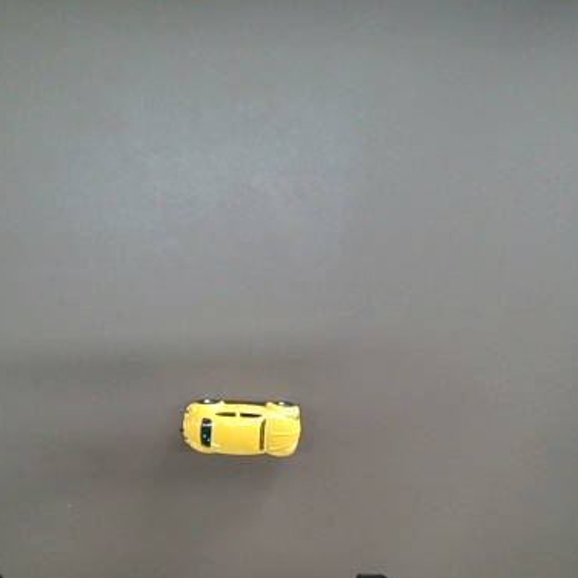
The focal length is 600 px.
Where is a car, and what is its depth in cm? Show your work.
Pixel: (242, 429)
Opposite edges: (181, 425), (300, 430)
Apparent span = sqrt((300 - 181)**2 + (430 - 425)**2) = 119 px
True span ~ 10.5 cm
Distance = focal length * true span / apparent span = 600 * 10.5 / 119 = 52.9 cm
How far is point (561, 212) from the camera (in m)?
0.532
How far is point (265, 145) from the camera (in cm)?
51.2
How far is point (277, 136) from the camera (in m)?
0.511
